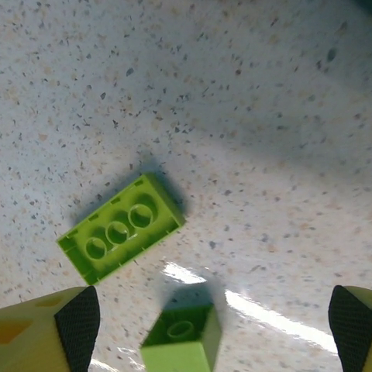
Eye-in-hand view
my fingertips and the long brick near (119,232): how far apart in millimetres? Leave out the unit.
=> 80
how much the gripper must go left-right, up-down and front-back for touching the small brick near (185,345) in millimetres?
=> 12 left, 50 down, 22 forward
